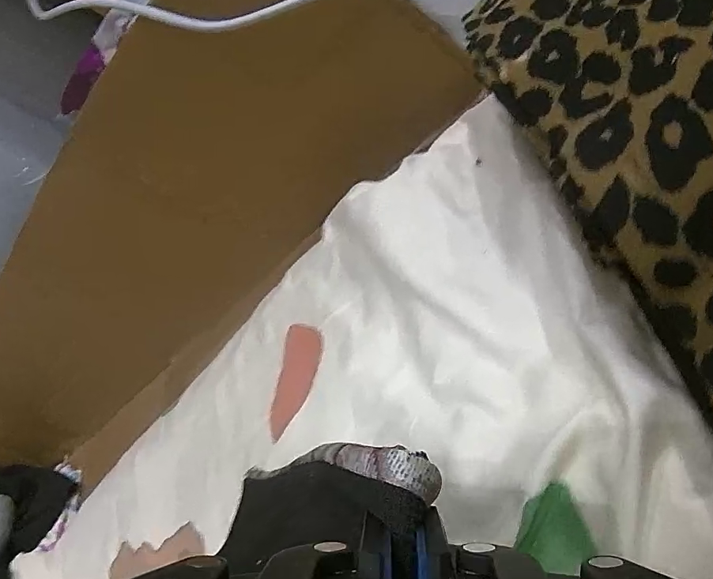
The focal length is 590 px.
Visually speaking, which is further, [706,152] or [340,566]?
[706,152]

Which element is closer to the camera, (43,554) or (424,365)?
(424,365)

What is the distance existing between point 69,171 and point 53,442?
54.2 cm

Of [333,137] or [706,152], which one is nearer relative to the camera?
[706,152]

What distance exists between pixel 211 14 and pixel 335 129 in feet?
0.415

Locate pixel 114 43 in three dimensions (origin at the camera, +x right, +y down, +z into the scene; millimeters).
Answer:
(-201, -208, 427)

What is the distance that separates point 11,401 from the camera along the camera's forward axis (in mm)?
723

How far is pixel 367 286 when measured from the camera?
36.5cm

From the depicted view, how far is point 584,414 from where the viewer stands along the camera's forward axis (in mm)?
208

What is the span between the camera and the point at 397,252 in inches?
13.24

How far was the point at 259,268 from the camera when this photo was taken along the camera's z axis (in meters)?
0.528

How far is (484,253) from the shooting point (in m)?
0.301

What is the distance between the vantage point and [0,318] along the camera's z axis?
594mm

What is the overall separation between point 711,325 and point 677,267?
0.78 inches

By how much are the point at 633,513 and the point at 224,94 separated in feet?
1.179

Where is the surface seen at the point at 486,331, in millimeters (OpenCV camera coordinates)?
(61, 19, 274)

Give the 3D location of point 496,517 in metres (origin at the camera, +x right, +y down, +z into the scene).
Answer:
(0.055, 0.090, 0.215)

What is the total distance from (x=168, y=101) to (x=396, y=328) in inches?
9.24

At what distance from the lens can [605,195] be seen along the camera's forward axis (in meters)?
0.161

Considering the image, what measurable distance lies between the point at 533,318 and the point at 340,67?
0.727ft

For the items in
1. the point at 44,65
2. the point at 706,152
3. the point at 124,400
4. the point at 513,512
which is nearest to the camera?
the point at 706,152

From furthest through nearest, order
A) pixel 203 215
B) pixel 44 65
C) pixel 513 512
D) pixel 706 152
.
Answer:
pixel 44 65
pixel 203 215
pixel 513 512
pixel 706 152

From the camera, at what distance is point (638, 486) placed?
17.3 cm
